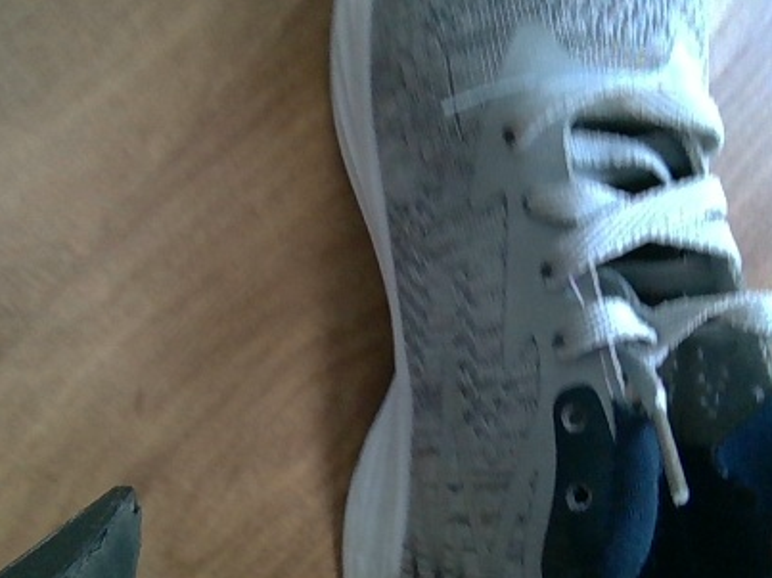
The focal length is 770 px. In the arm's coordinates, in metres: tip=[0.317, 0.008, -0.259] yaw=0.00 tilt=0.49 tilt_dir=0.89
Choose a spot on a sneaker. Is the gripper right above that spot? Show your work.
Sneaker: at (529, 125)
Going straight down, the gripper lands at: (278, 353)
Gap right in the image ≈ 0.035 m
Gap up in the image ≈ 0.058 m
Image right, in the arm's axes = (cos(yaw), sin(yaw)) = (cos(0.00), sin(0.00)) = (1.000, 0.000)
Image up, in the arm's axes = (-sin(yaw), cos(yaw)) = (0.000, 1.000)
Move = gap right × image right + gap up × image up = 0.035 × (1.000, 0.000) + 0.058 × (0.000, 1.000) = (0.035, 0.058) m
New position = tip + move = (0.317, 0.008) + (0.035, 0.058) = (0.352, 0.066) m
Length of the move = √(0.035² + 0.058²) = 0.068 m
Lined up (within 0.02 m)? 0.068 ≥ 0.02, so no
